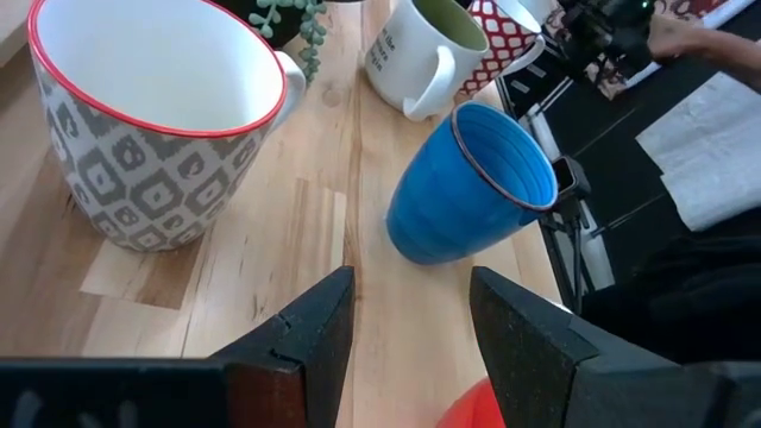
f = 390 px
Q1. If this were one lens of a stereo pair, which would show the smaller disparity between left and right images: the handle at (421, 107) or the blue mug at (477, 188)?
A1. The handle.

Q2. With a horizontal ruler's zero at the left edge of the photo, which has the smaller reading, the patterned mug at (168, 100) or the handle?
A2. The patterned mug.

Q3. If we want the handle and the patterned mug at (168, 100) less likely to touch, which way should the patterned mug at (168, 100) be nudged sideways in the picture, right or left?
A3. Left.

